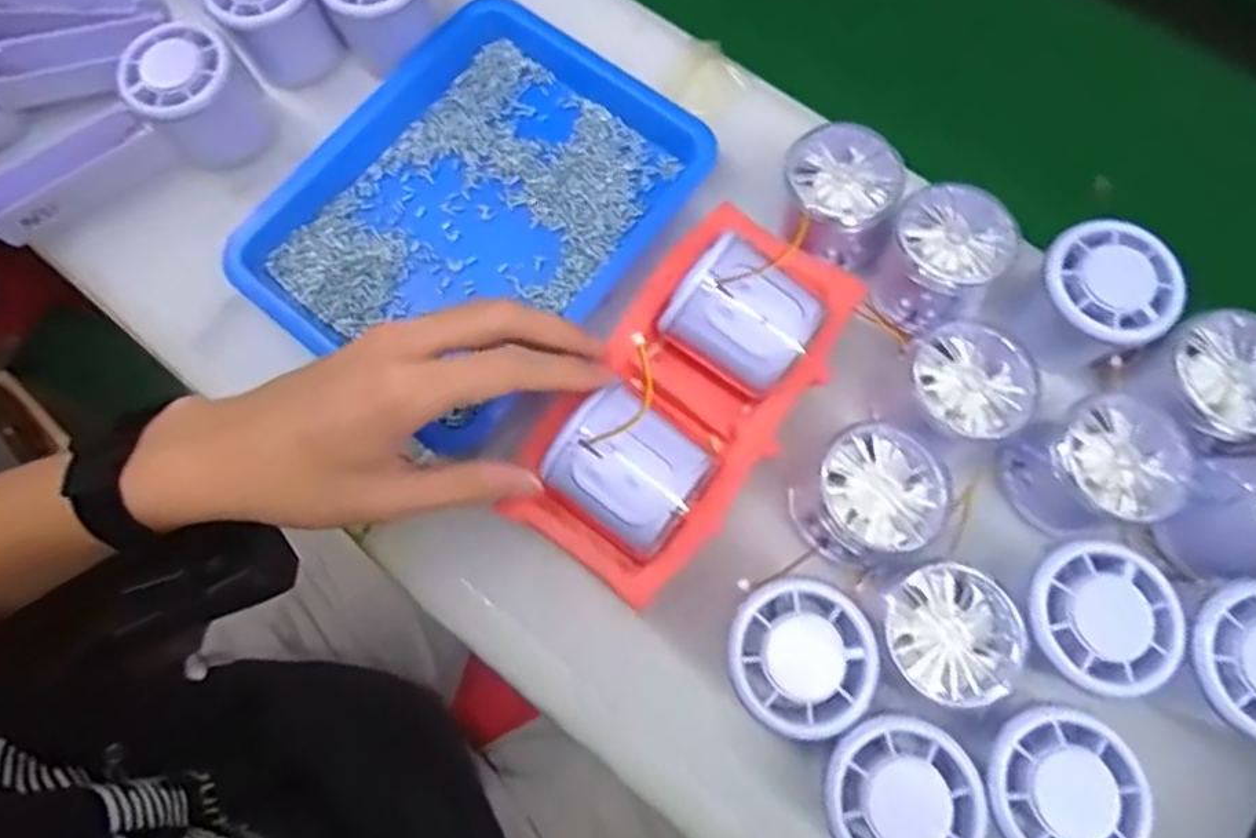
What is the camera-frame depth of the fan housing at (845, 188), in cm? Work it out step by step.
Edges: (848, 122), (848, 271)
Actual size across the view ≈ 7.5 cm
Apparent size = 271 − 122 = 149 px
Focal length ≈ 780 px
Distance from the camera = focal length × actual size / apparent size = 780 × 7.5 / 149 = 39.3 cm
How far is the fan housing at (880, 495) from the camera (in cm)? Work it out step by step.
Edges: (923, 443), (823, 556)
Actual size across the view ≈ 6.7 cm
Apparent size = √((923 − 823)² + (556 − 443)²) = 151 px
Distance from the camera = focal length × actual size / apparent size = 780 × 6.7 / 151 = 34.6 cm
